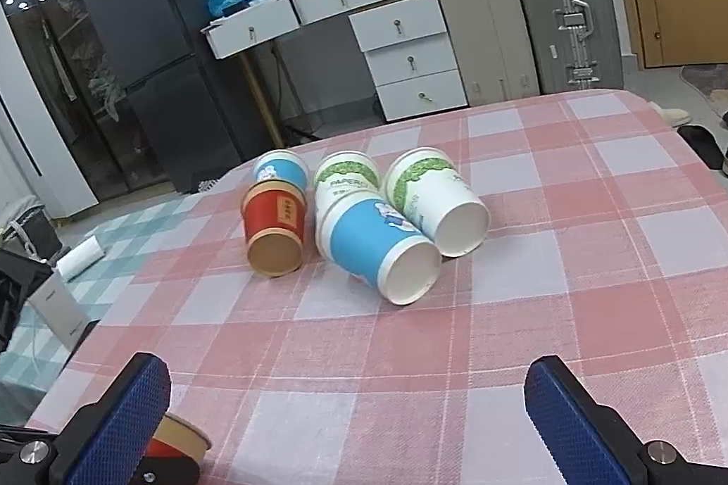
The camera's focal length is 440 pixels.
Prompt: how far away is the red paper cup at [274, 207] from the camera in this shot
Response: 0.421 m.

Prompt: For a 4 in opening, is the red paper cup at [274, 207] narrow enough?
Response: Yes.

